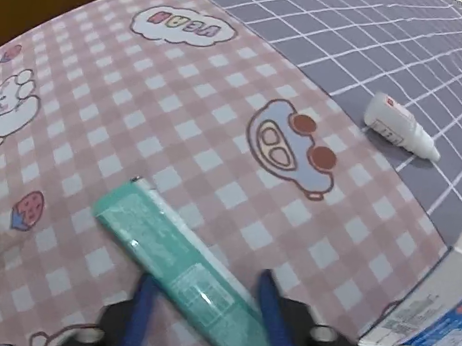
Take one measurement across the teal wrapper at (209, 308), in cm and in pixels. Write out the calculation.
Actual size: about 2.9 cm
Opposite edges: (191, 325), (239, 281)
Size in pixels = sqrt((239 - 191)^2 + (325 - 281)^2) = 65 px
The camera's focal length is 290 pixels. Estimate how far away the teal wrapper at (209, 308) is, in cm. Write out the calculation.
Depth = focal length * actual size / size in pixels = 290 * 2.9 / 65 = 12.9 cm
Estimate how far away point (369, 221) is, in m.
0.136
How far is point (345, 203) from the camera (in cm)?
14.1
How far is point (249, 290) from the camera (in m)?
0.124
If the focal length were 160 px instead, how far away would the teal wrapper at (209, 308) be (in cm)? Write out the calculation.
Depth = focal length * actual size / size in pixels = 160 * 2.9 / 65 = 7.1 cm
